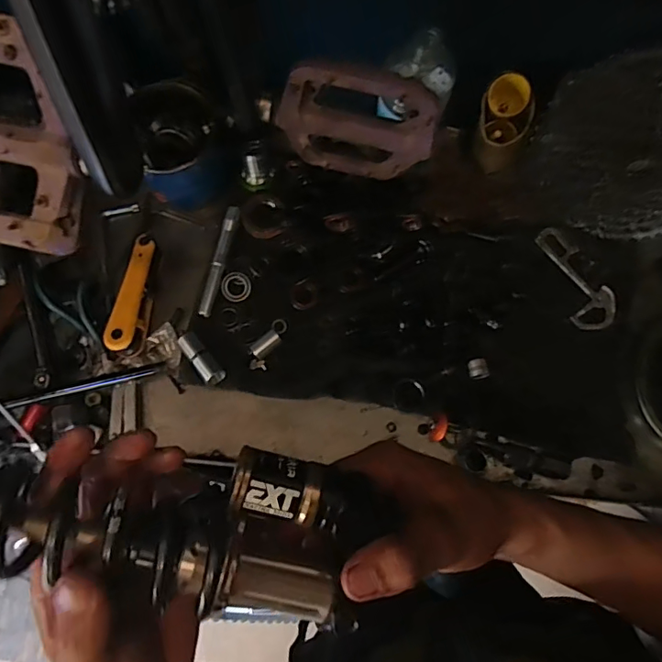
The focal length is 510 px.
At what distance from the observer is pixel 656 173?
1.665ft

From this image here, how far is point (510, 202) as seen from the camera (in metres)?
0.580

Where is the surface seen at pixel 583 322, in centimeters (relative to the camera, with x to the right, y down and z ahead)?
(27.5, -0.9, 55.8)

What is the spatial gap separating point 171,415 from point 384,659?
0.305 m

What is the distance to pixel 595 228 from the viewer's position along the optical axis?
0.582 metres

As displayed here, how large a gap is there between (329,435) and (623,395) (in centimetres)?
31.0

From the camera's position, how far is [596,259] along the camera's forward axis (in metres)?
0.585

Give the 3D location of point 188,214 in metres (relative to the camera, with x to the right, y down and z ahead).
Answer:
(-0.167, -0.137, 0.600)

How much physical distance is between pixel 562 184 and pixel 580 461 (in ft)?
0.963

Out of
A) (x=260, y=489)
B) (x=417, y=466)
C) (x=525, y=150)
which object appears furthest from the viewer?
(x=525, y=150)

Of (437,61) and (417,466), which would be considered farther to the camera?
(437,61)

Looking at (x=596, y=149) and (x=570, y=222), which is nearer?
(x=596, y=149)

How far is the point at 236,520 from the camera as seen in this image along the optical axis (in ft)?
0.884

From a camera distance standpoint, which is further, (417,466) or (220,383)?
(220,383)

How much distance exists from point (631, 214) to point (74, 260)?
61.5 cm

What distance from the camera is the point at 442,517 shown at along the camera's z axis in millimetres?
270

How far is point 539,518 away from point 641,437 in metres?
0.297

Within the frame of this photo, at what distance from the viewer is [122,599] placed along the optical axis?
0.247m

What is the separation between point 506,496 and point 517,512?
1.0 cm

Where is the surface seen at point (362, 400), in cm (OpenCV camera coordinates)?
(3.3, 7.3, 54.1)

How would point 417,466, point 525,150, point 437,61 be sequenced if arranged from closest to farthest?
point 417,466, point 437,61, point 525,150

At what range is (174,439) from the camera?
529mm

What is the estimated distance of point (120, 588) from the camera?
0.808ft
